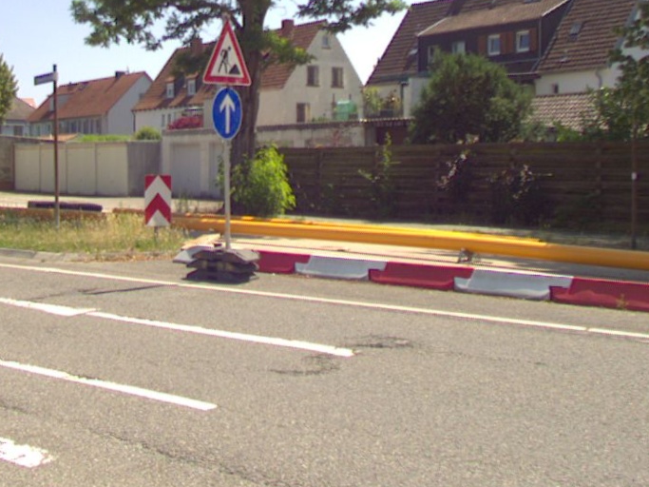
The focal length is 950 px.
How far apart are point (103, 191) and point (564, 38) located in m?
25.2

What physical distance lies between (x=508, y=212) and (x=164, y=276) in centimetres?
1193

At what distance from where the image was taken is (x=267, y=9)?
2224 centimetres

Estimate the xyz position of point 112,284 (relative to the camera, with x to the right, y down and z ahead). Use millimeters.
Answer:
(-2429, 470, 10753)

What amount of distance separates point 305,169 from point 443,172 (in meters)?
4.46

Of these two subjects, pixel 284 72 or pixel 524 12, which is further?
pixel 524 12

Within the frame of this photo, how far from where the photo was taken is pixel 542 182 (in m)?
21.4

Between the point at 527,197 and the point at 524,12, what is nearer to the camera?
the point at 527,197

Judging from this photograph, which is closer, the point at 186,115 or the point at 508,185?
the point at 508,185

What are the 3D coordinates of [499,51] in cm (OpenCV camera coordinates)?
(954, -1043, 5438)

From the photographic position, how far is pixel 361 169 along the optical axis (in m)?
24.8

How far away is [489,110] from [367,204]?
3.78 m

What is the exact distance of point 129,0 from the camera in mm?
23128

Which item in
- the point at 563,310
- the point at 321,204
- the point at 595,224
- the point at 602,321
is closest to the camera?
the point at 602,321

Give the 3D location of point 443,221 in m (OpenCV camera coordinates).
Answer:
(2.69, -0.55, 23.04)

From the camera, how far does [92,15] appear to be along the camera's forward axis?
24498 millimetres

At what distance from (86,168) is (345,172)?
2049cm

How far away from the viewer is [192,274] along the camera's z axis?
11595 mm

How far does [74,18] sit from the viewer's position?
23.8 m

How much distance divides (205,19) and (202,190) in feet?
52.2

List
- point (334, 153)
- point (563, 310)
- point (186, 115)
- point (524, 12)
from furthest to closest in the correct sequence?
point (186, 115) → point (524, 12) → point (334, 153) → point (563, 310)

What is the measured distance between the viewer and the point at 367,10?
20790mm

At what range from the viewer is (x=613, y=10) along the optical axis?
49570 millimetres
